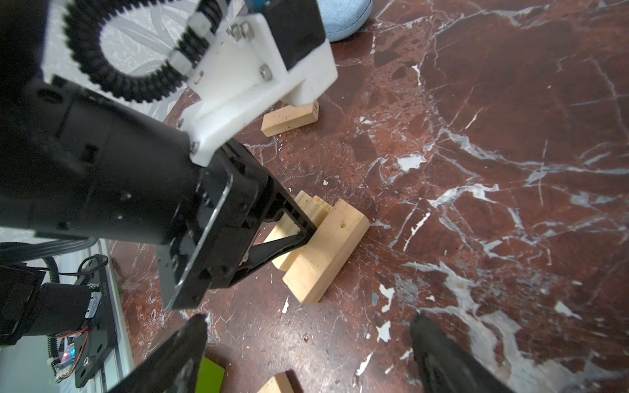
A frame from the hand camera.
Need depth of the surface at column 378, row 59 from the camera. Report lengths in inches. Depth: 9.8 inches.
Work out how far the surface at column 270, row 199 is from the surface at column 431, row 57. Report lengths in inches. 8.5 inches or so.
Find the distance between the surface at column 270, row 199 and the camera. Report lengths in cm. It's roughly 11.3 centimetres from the lens.
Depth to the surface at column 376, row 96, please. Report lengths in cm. I'd estimate 23.1 centimetres.
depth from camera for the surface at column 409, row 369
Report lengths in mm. Looks like 138 millimetres.
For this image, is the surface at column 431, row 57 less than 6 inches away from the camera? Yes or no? No.
